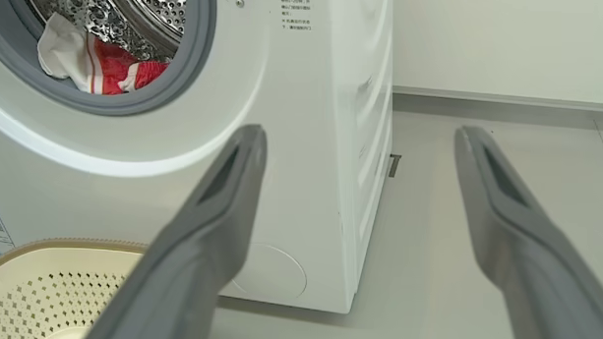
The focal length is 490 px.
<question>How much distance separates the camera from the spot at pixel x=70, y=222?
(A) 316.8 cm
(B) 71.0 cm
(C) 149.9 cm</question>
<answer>B</answer>
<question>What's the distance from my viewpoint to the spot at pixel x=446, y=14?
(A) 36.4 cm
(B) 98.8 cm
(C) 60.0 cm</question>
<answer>B</answer>
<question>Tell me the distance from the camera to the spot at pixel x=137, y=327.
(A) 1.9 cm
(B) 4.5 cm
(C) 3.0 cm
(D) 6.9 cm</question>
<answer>D</answer>
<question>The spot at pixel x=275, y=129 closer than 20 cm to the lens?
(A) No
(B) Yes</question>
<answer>A</answer>
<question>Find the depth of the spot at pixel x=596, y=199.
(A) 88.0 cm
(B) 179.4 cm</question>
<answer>A</answer>
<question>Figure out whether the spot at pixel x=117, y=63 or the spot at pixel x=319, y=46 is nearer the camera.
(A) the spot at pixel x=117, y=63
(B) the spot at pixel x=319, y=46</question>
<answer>B</answer>
